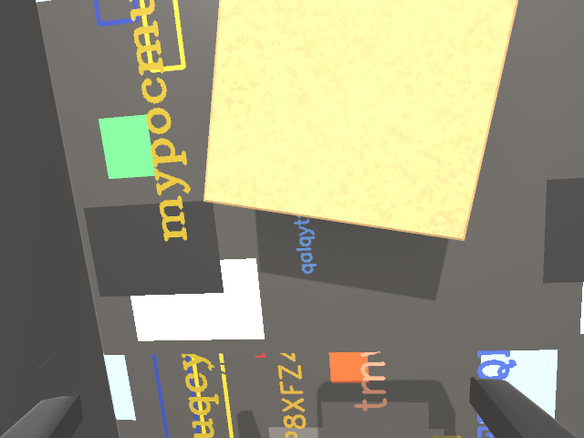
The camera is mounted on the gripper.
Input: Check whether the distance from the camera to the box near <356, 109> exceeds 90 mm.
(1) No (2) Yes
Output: 2
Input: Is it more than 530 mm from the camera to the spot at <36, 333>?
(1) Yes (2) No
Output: 2
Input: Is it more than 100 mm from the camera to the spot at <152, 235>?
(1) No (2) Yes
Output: 2
